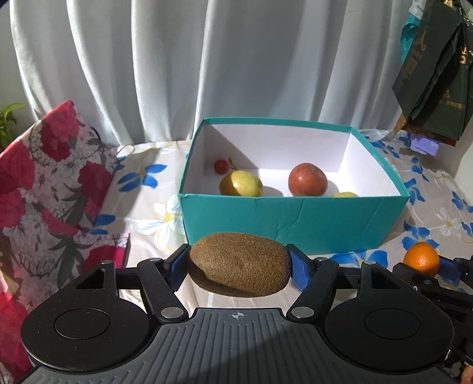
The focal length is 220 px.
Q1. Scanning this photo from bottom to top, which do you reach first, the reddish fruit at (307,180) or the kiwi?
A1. the kiwi

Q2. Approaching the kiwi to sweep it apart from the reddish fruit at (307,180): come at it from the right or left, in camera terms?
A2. right

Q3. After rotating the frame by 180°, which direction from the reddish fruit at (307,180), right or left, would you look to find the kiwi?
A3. right

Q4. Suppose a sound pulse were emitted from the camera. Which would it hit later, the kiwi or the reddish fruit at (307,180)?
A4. the reddish fruit

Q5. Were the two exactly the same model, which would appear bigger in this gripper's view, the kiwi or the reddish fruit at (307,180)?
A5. the kiwi

